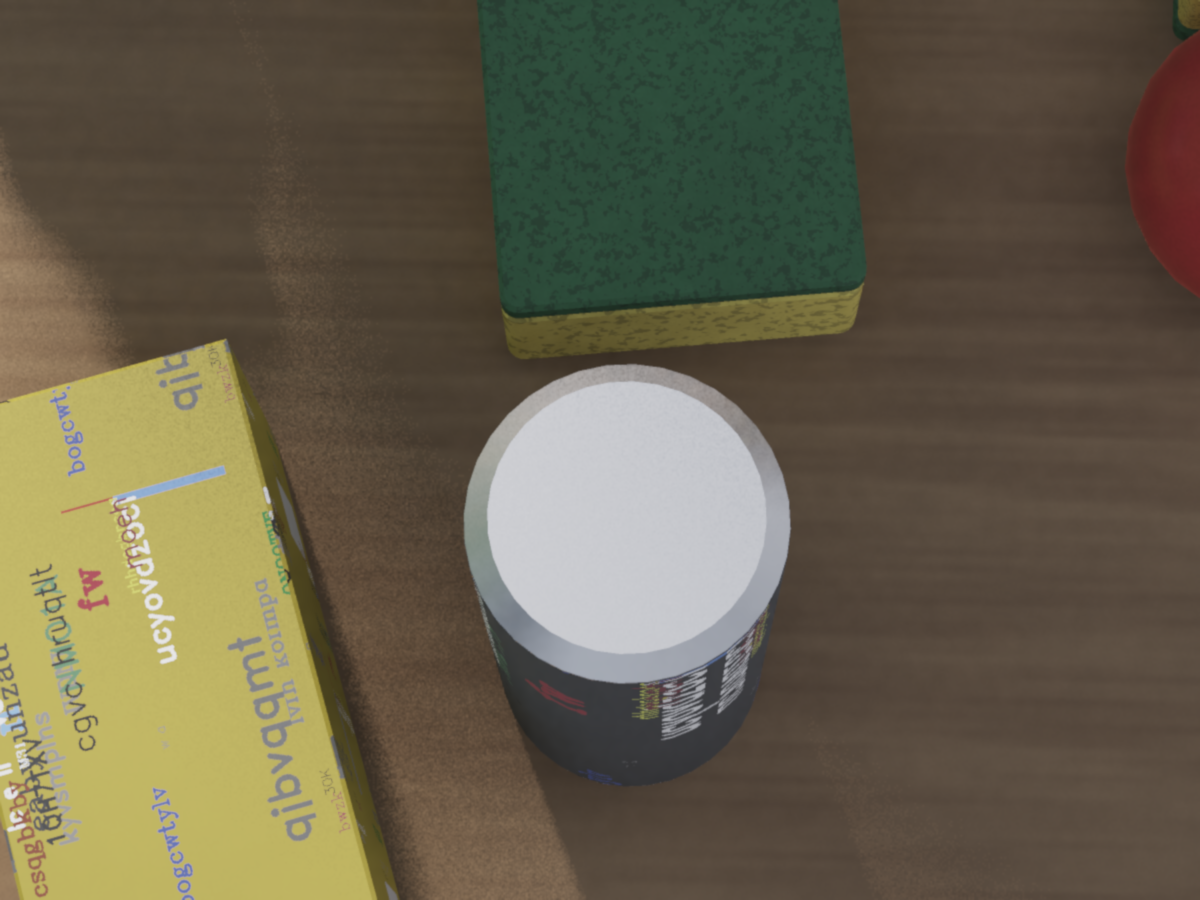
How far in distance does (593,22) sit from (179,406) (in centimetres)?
12.4

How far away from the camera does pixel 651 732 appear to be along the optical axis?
0.526 metres

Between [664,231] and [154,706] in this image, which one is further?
[664,231]

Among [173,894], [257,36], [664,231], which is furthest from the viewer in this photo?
[257,36]

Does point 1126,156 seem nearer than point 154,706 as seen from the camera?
No

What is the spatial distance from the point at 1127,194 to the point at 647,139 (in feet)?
0.356

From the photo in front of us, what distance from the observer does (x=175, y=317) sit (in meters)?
0.625

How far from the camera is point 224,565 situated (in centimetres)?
53.6

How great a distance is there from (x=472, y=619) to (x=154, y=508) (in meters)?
0.092

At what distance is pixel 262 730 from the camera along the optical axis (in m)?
0.528

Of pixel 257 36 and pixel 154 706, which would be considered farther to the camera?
pixel 257 36

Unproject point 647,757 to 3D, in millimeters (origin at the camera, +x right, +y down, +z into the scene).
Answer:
(9, 58, 556)

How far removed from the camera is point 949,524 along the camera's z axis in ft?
2.007

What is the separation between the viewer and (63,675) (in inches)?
20.91

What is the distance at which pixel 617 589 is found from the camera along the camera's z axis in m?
0.473

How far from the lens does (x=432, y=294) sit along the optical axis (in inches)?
24.62

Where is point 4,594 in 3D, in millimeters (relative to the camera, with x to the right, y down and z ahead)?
(-108, 26, 535)

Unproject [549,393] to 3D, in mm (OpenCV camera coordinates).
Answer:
(-8, -9, 483)

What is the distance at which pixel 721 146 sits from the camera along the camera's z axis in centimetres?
59.3

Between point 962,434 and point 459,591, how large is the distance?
110mm

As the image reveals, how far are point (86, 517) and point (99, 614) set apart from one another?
18 millimetres

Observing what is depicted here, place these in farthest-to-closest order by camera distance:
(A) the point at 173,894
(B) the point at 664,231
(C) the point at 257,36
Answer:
1. (C) the point at 257,36
2. (B) the point at 664,231
3. (A) the point at 173,894

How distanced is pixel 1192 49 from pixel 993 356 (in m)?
0.077
